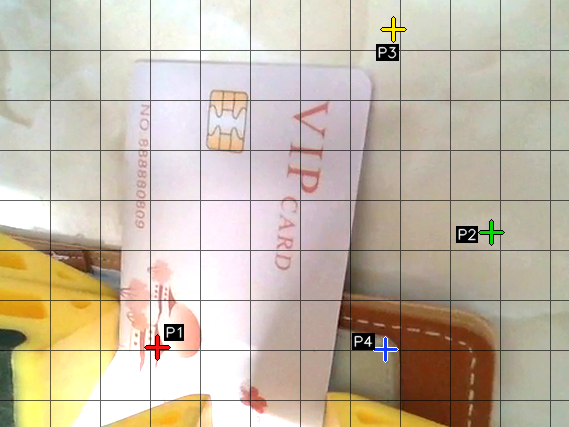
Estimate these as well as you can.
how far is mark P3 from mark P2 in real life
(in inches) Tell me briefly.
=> Around 1.4 inches.
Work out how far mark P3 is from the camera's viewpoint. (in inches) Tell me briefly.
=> I'd estimate 2.9 inches.
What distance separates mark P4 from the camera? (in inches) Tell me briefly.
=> Maybe 3.4 inches.
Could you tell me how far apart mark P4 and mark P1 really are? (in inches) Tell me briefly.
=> About 2.1 inches, straight-line.
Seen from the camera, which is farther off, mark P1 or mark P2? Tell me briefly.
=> It's mark P1.
